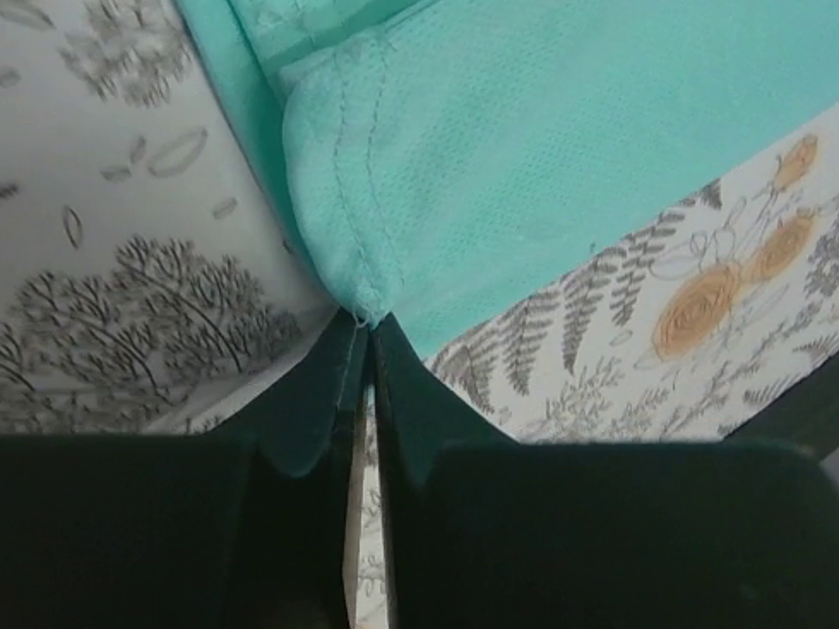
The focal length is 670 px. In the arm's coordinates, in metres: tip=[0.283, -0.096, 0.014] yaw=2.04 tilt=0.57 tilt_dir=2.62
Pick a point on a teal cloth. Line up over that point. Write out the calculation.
Teal cloth: pixel (516, 35)
Spot straight below the gripper: (359, 313)
Offset right in the image ≈ 0.030 m
Offset up in the image ≈ 0.060 m
Image right, in the arm's axes = (cos(yaw), sin(yaw)) = (cos(2.04), sin(2.04)) = (-0.452, 0.892)
Image up, in the arm's axes = (-sin(yaw), cos(yaw)) = (-0.892, -0.452)
Move = offset right · image right + offset up · image up = 0.030 · (-0.452, 0.892) + 0.060 · (-0.892, -0.452) = (-0.067, 0.000) m
Target = tip + move = (0.283, -0.096) + (-0.067, 0.000) = (0.216, -0.096) m
Distance to move = √((-0.067)² + 0.000²) = 0.067 m
Lined up already (within 0.02 m)? 0.067 ≥ 0.02, so no
